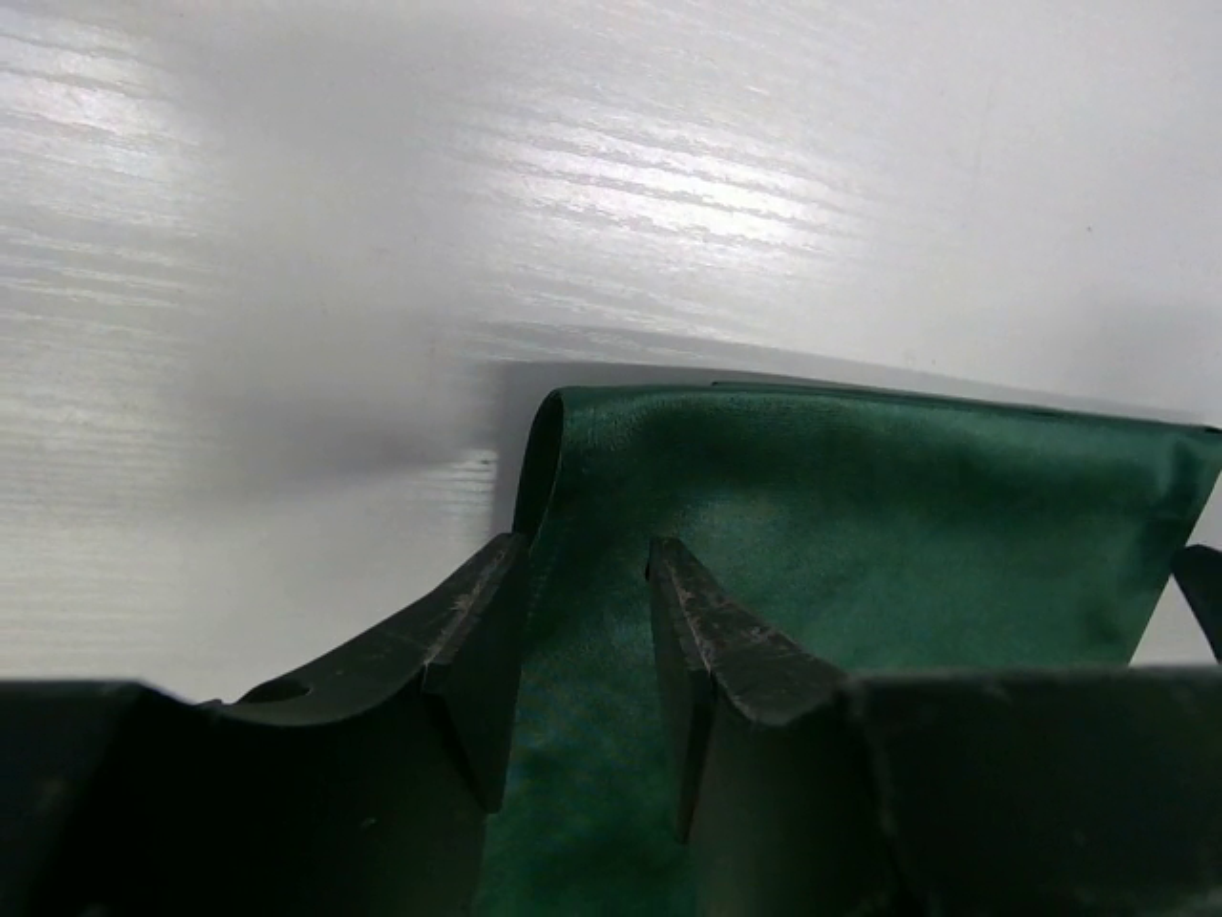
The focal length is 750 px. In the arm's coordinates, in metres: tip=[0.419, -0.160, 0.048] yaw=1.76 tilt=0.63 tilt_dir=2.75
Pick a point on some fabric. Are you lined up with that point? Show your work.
Fabric: at (905, 533)
Spot straight below the gripper: (551, 505)
Error right in the image ≈ 0.113 m
Error up in the image ≈ -0.031 m
Image right, in the arm's axes = (cos(yaw), sin(yaw)) = (cos(1.76), sin(1.76)) = (-0.188, 0.982)
Image up, in the arm's axes = (-sin(yaw), cos(yaw)) = (-0.982, -0.188)
Move = error right * image right + error up * image up = 0.113 * (-0.188, 0.982) + (-0.031) * (-0.982, -0.188) = (0.009, 0.117) m
New position = tip + move = (0.419, -0.160) + (0.009, 0.117) = (0.428, -0.043) m
Length of the move = sqrt(0.009^2 + 0.117^2) = 0.117 m
Lined up (within 0.02 m)? 0.117 >= 0.02, so no
